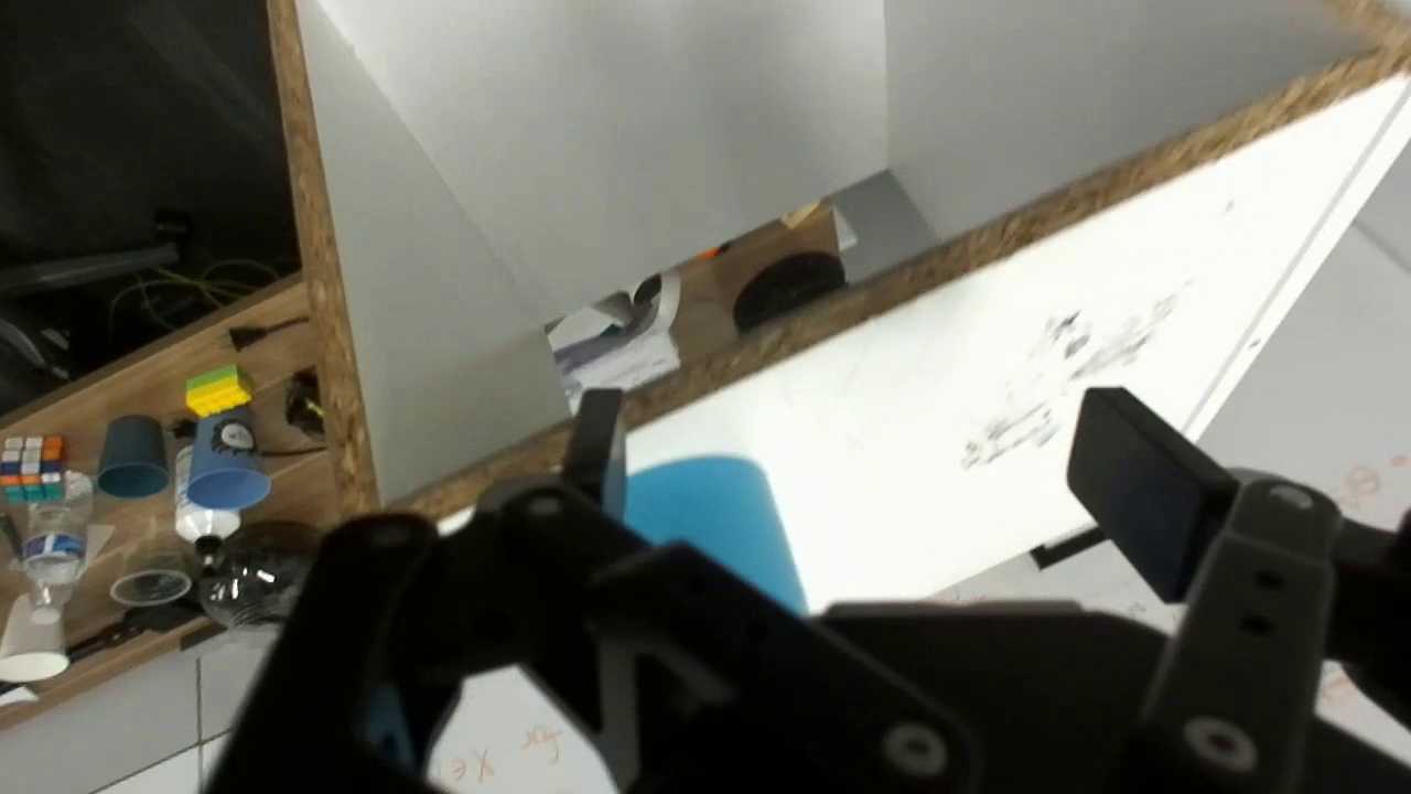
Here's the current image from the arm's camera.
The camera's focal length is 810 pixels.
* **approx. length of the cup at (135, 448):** 0.104 meters
